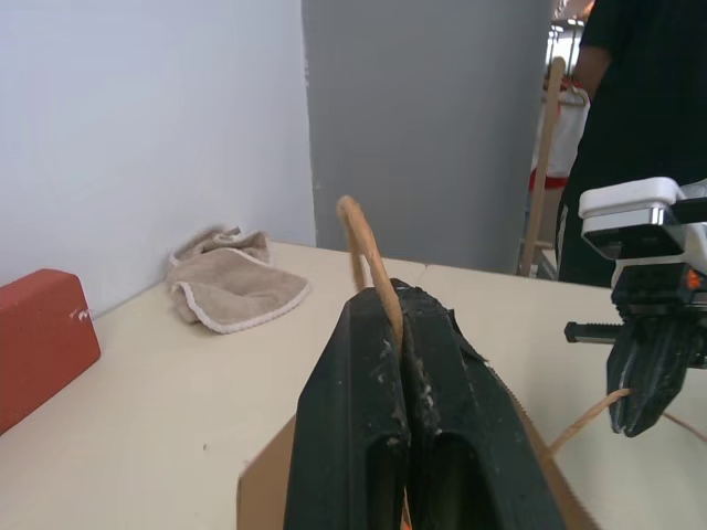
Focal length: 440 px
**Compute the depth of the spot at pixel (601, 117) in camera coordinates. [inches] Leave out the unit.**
33.0

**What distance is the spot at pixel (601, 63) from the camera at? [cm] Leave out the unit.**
82.5

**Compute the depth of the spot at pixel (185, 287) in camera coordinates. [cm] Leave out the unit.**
58.7

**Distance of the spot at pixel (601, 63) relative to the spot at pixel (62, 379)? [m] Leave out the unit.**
1.013

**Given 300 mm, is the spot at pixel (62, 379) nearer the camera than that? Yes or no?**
No

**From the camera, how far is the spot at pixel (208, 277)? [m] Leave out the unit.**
0.625

